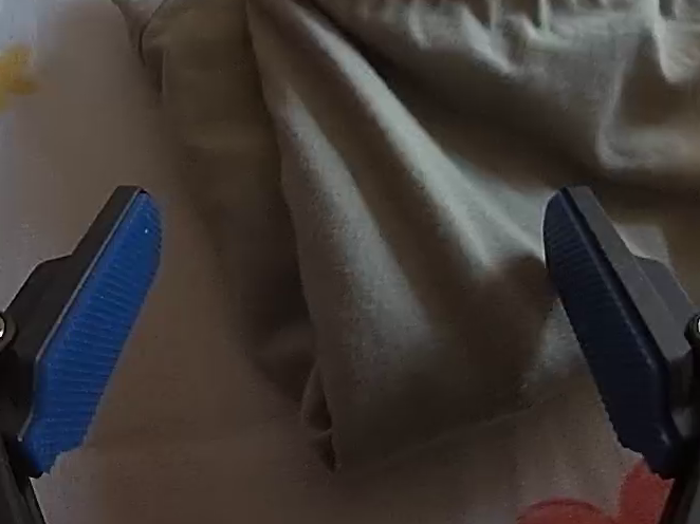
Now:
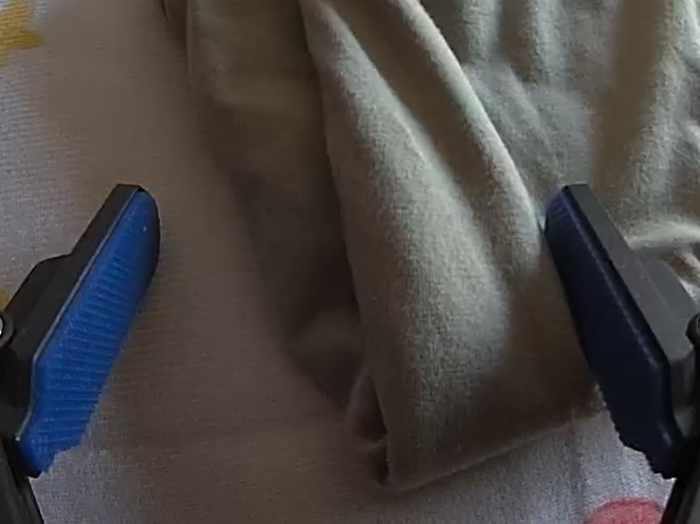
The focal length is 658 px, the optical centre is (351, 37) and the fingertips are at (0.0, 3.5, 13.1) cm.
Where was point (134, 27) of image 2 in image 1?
[117, 76]
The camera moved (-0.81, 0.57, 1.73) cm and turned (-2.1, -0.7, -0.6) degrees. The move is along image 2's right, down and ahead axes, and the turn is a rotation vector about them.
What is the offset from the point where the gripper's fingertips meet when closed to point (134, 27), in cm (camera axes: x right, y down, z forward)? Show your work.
In image 1: (117, 76)
Lens distortion: too large to triangulate
Estimated depth ≈ 14.8 cm
Right of the camera ≈ -5.1 cm
Down from the camera ≈ -0.2 cm
Offset = (right, down, depth) − fingertips = (-5.1, -0.2, 14.8) − (0.0, 3.5, 13.1) = (-5.1, -3.7, 1.7) cm
Between the fingers? no
